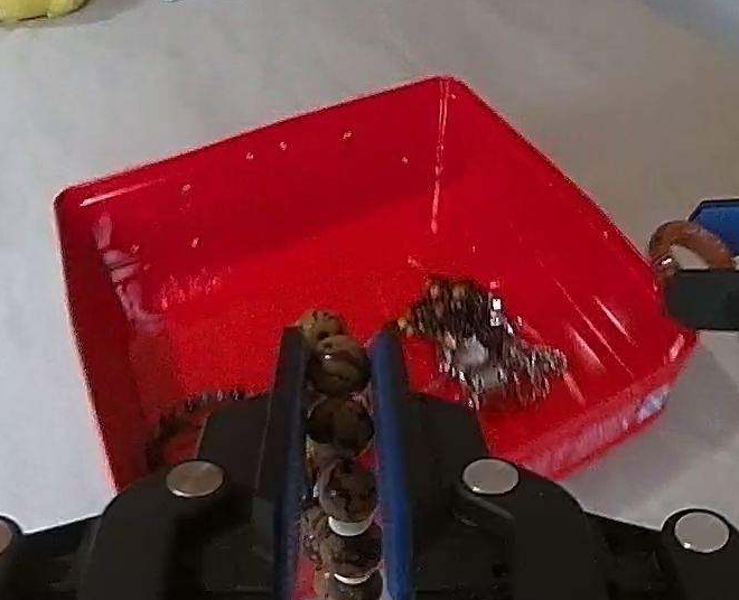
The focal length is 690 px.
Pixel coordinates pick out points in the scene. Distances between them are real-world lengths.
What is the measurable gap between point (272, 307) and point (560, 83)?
0.305 m

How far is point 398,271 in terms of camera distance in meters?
0.391

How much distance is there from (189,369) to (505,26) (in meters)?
0.423

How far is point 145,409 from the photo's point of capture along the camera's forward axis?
1.086 feet

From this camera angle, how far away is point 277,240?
40.6 cm

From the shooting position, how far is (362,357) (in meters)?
0.124

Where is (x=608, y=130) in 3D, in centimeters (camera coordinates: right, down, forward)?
(17.8, -11.9, 47.3)

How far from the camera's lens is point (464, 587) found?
0.241 feet

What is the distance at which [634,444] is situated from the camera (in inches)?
12.40

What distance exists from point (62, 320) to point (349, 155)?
19.8cm

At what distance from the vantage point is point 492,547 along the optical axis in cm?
7.9

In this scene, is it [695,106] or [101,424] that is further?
[695,106]

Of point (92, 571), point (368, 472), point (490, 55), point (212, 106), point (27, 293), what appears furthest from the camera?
point (490, 55)

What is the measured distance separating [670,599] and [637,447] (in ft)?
0.874

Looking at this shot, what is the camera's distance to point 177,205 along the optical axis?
0.379m

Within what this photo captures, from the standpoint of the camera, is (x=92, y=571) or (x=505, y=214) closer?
(x=92, y=571)

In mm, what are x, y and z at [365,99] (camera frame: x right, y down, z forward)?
(-2, -117, 389)

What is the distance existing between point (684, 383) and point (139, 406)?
279mm

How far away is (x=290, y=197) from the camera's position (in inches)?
16.17

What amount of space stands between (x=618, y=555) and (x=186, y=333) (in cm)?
31.3

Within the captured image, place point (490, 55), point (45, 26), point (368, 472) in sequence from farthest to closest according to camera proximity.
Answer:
point (45, 26) > point (490, 55) > point (368, 472)

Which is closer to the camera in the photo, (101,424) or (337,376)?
(337,376)

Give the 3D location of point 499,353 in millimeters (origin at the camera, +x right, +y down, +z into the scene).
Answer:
(65, 28, 342)
